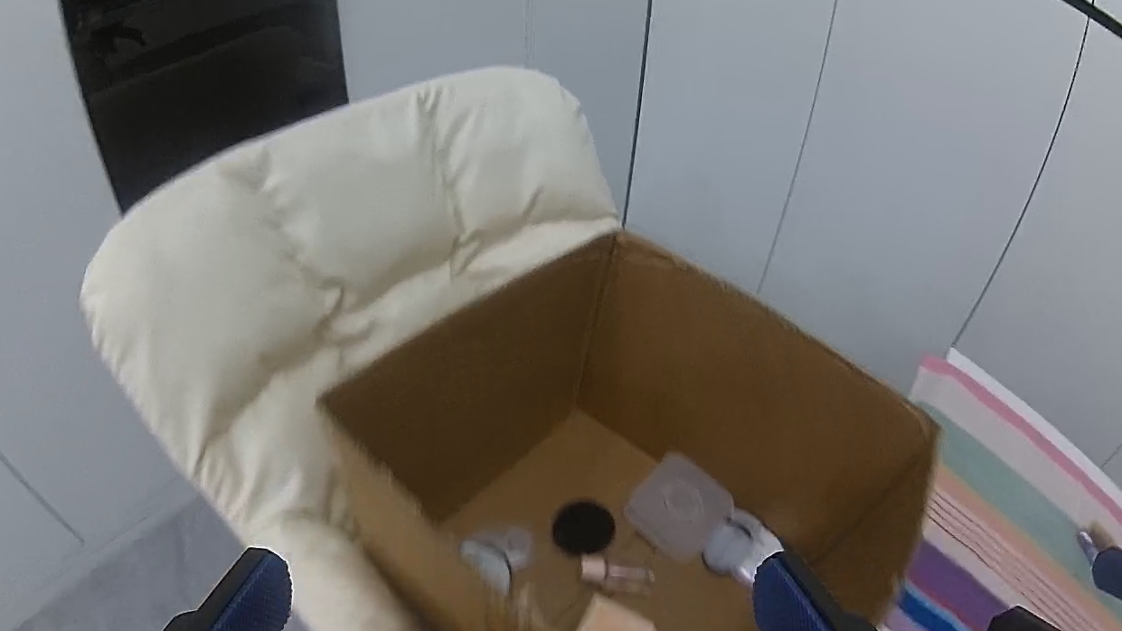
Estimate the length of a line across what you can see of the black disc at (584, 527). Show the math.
Real size ≈ 5.4 cm
Endpoints: (551, 527), (615, 527)
Size in the image = 615 − 551 = 64 px
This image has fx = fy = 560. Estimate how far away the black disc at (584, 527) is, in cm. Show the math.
Distance from the camera = focal length × real size / size in the image = 560 × 5.4 / 64 = 47.2 cm
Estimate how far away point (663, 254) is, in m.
0.39
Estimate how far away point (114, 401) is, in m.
0.70
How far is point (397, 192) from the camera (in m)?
0.44
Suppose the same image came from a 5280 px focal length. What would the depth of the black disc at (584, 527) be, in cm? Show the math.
Distance from the camera = focal length × real size / size in the image = 5280 × 5.4 / 64 = 445.5 cm
